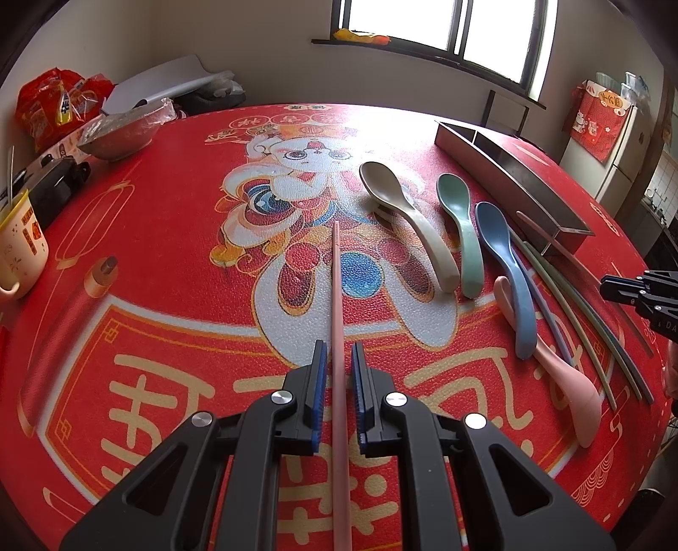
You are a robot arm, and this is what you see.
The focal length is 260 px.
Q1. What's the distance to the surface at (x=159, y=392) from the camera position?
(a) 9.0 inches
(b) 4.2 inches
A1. b

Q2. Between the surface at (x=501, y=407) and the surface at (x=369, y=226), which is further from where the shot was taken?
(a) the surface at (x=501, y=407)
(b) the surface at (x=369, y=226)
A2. b

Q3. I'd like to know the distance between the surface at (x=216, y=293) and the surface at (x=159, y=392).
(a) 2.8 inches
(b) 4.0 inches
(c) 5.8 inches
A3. a

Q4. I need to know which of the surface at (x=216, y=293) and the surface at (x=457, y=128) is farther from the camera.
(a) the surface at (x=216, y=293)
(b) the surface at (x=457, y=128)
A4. b

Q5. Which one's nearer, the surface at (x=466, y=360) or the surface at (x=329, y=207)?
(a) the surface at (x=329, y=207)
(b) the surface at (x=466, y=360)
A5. b

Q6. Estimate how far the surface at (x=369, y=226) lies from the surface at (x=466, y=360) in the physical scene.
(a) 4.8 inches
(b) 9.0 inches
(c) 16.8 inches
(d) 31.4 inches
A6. a

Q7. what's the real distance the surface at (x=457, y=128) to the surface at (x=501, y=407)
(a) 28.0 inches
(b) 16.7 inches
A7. b

